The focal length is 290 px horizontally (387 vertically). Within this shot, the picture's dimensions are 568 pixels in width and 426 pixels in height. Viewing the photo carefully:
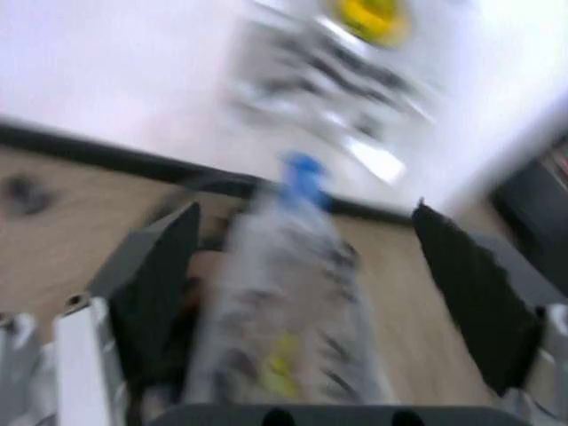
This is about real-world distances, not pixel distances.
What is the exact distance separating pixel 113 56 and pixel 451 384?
31.73 inches

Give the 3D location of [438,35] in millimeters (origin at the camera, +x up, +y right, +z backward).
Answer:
(170, 197, -364)

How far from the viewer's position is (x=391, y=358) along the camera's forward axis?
614 millimetres

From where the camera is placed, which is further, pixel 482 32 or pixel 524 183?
pixel 524 183

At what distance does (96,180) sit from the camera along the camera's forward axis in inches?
19.49

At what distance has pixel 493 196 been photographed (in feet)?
3.50

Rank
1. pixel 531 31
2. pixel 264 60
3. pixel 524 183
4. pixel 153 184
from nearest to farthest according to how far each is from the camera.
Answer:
1. pixel 264 60
2. pixel 531 31
3. pixel 153 184
4. pixel 524 183

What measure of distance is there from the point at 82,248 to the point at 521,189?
4.279ft

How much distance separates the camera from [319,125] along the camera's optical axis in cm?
47.5

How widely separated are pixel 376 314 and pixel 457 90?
0.37 m

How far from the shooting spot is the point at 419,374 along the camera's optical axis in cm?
62.8

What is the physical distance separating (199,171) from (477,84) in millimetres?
496

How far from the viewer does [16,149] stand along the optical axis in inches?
18.17

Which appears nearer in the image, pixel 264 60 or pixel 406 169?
pixel 264 60

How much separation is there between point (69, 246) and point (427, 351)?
0.72 metres

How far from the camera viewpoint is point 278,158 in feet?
1.80

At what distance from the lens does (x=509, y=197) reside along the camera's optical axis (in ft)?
3.35

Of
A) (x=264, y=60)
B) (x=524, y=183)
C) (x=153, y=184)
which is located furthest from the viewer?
(x=524, y=183)

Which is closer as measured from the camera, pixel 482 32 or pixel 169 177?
pixel 482 32

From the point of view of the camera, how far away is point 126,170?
521 mm

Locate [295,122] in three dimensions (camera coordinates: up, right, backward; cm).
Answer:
(11.3, 2.0, -47.7)

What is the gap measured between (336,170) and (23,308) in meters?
0.53

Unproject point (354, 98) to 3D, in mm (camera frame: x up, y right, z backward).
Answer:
(130, 107, -431)
